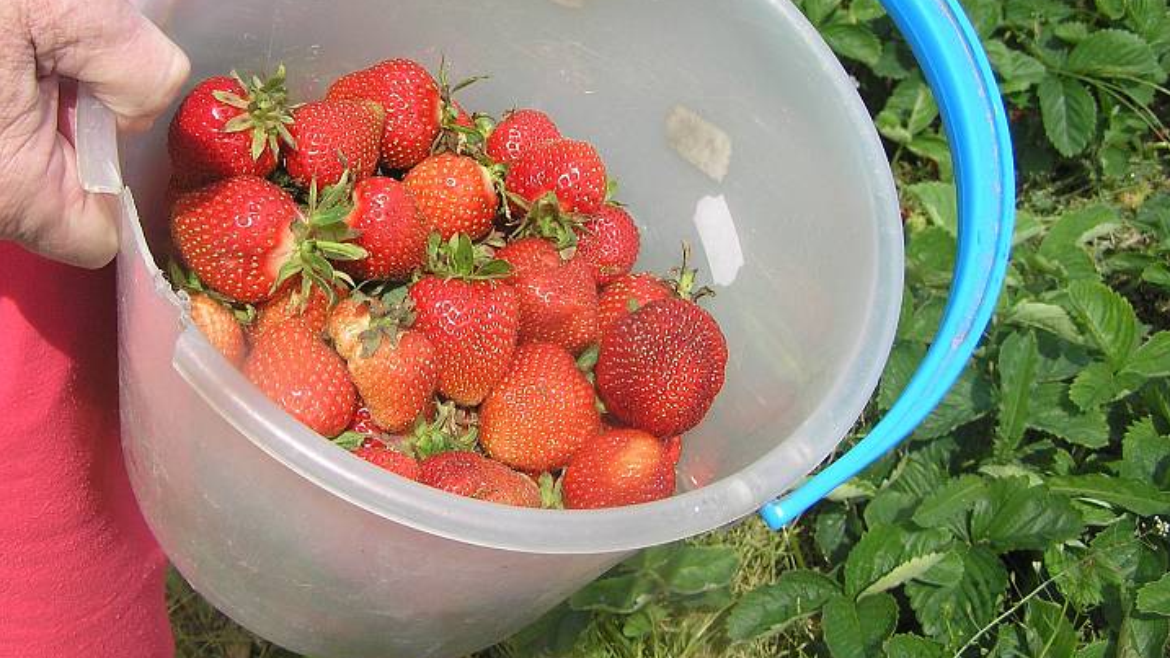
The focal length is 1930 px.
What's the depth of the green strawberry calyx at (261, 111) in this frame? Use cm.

I'd say 60.4 cm.

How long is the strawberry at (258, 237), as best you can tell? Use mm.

close to 59 mm

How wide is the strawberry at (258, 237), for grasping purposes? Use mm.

Something like 38 mm.

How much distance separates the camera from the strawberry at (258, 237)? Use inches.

The camera is 23.2 in from the strawberry at (258, 237).

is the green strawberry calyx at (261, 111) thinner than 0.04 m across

Yes.

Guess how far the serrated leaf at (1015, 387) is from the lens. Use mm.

I'd estimate 749 mm.

